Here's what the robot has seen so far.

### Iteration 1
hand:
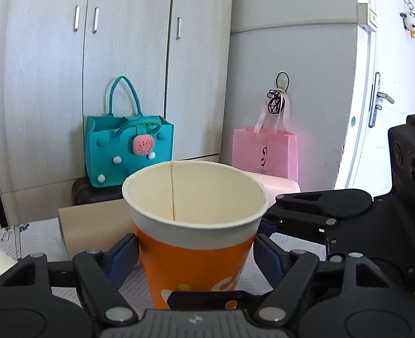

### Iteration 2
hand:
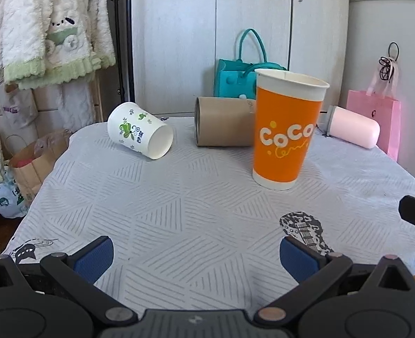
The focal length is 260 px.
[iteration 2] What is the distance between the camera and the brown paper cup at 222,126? 37.5 cm.
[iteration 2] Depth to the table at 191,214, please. 26.8 cm.
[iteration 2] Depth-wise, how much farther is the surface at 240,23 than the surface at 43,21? 48.0 cm.
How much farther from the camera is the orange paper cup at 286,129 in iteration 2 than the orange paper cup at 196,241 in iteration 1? 15.5 cm.
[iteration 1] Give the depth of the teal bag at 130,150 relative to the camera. 80.3 cm.
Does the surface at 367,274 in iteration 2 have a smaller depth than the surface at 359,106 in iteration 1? Yes.
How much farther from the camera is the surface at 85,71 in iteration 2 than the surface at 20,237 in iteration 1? 41.7 cm.
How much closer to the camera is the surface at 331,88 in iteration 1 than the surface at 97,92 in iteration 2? 28.1 cm.
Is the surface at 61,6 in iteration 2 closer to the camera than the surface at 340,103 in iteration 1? Yes.
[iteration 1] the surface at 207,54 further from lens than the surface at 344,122 Yes.
